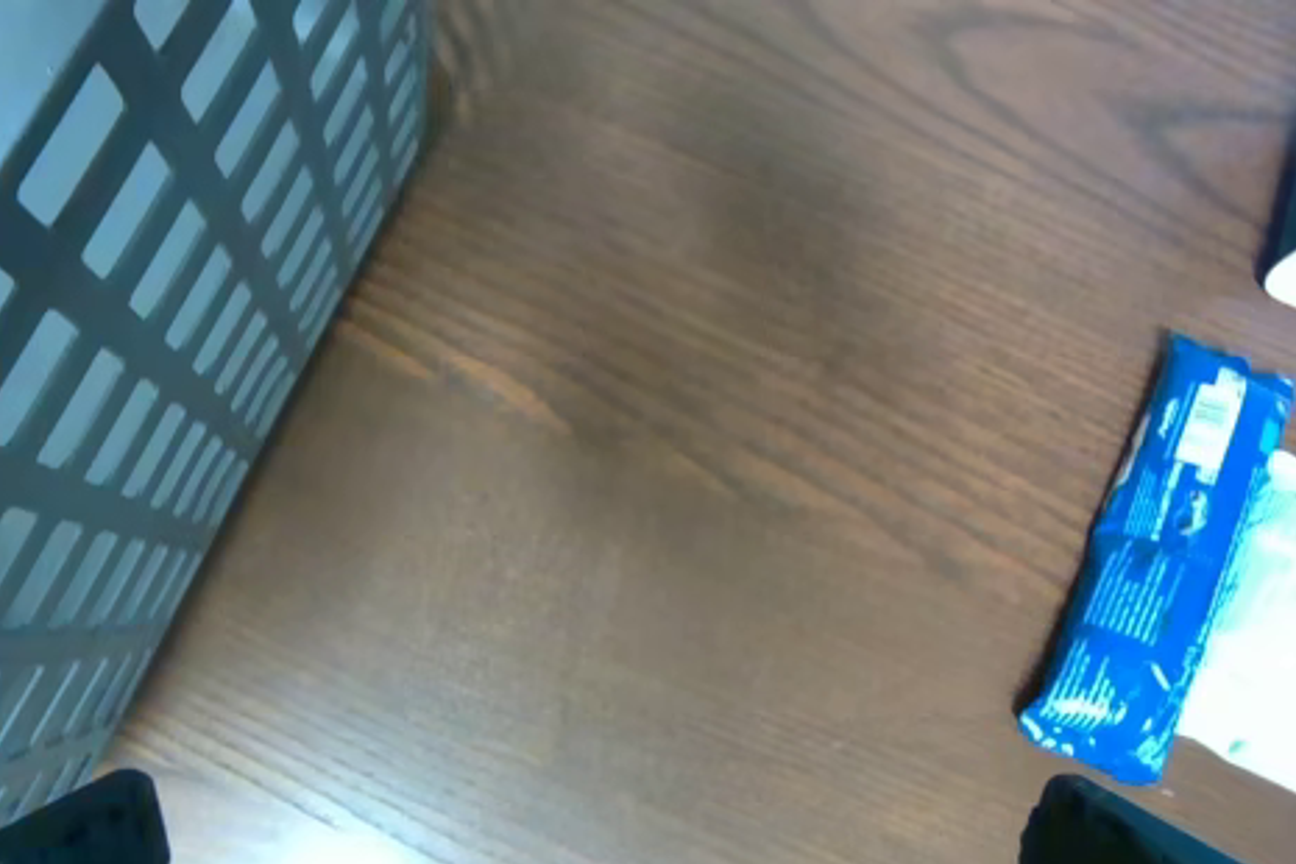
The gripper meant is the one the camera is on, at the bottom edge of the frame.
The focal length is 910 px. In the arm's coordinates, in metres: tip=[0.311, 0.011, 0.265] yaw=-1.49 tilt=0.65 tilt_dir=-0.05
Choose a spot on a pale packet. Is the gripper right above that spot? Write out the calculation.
Pale packet: at (1291, 628)
Going straight down, the gripper lands at: (515, 716)
Offset right in the image ≈ 0.320 m
Offset up in the image ≈ 0.038 m
Image right, in the arm's axes = (cos(yaw), sin(yaw)) = (cos(-1.49), sin(-1.49)) = (0.081, -0.997)
Image up, in the arm's axes = (-sin(yaw), cos(yaw)) = (0.997, 0.081)
Move = offset right × image right + offset up × image up = 0.320 × (0.081, -0.997) + 0.038 × (0.997, 0.081) = (0.064, -0.316) m
Target = tip + move = (0.311, 0.011) + (0.064, -0.316) = (0.375, -0.305) m
Distance to move = √(0.064² + (-0.316)²) = 0.322 m
Lined up (within 0.02 m)? 0.322 ≥ 0.02, so no
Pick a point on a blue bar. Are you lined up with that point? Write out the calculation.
Blue bar: at (1163, 592)
Going straight down, the gripper lands at: (515, 716)
Offset right in the image ≈ 0.262 m
Offset up in the image ≈ 0.052 m
Image right, in the arm's axes = (cos(yaw), sin(yaw)) = (cos(-1.49), sin(-1.49)) = (0.081, -0.997)
Image up, in the arm's axes = (-sin(yaw), cos(yaw)) = (0.997, 0.081)
Move = offset right × image right + offset up × image up = 0.262 × (0.081, -0.997) + 0.052 × (0.997, 0.081) = (0.073, -0.257) m
Target = tip + move = (0.311, 0.011) + (0.073, -0.257) = (0.384, -0.246) m
Distance to move = √(0.073² + (-0.257)²) = 0.267 m
Lined up (within 0.02 m)? 0.267 ≥ 0.02, so no
